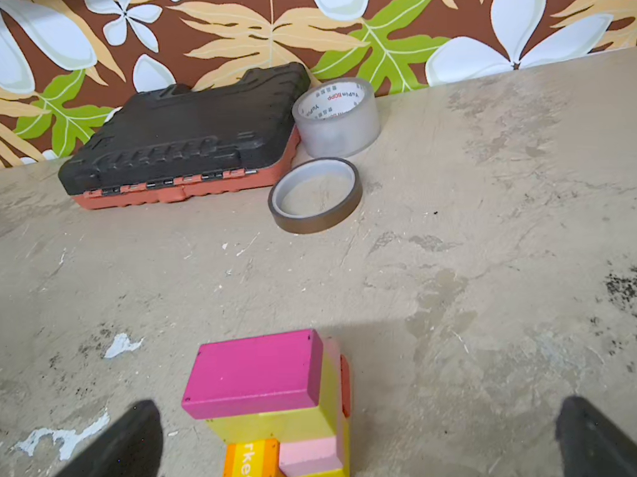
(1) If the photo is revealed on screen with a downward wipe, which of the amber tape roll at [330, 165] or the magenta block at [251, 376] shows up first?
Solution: the amber tape roll
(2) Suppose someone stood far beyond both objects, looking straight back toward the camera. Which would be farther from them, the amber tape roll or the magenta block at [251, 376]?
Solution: the magenta block
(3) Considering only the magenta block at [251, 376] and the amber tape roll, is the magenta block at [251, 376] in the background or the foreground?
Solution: the foreground
